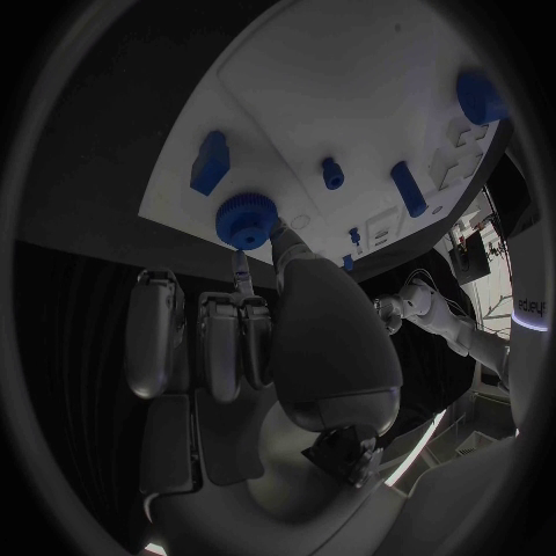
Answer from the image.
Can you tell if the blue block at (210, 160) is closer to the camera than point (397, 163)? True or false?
True.
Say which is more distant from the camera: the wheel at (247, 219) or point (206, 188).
The wheel at (247, 219).
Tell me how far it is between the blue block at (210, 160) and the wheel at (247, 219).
Roughly 6.5 centimeters.
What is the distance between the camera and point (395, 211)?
Roughly 17.4 centimeters.
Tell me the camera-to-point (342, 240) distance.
Roughly 24.0 centimeters.
